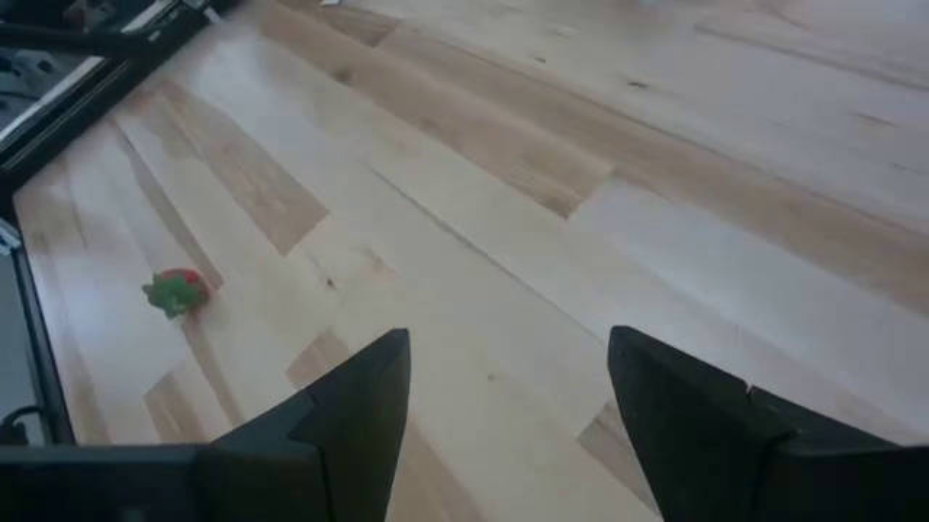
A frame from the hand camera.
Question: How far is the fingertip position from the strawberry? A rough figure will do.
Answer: 298 mm

